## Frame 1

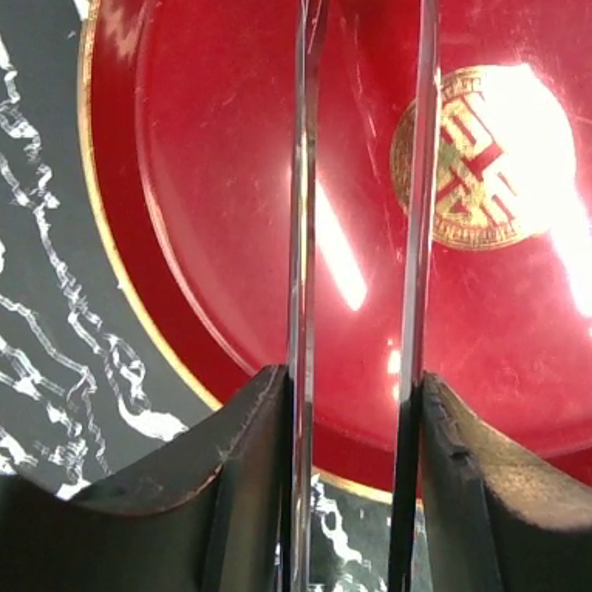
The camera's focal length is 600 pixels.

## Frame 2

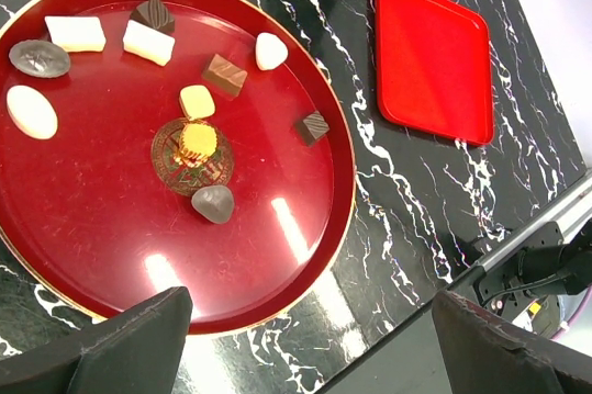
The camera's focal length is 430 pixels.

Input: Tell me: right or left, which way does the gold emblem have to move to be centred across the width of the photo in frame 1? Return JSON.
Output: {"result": "left"}
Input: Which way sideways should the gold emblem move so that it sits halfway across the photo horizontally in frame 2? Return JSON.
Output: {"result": "right"}
